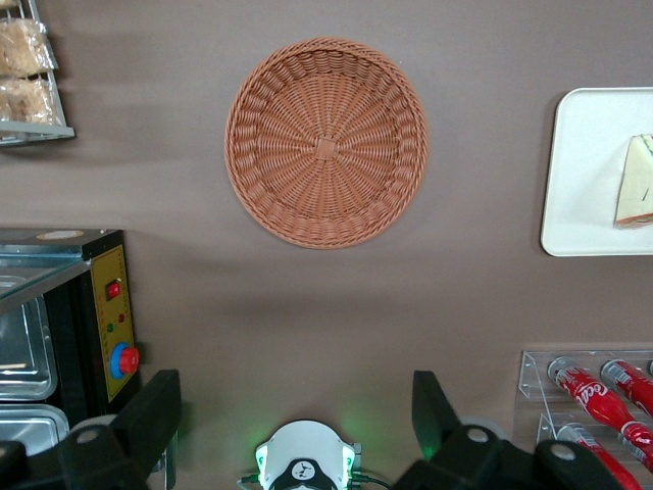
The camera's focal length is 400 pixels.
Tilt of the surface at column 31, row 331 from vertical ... 81°
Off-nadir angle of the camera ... 14°
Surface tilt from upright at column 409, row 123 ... 36°
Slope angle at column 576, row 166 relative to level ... 0°
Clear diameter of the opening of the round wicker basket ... 10.9 inches
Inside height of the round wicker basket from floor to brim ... 1.7 inches
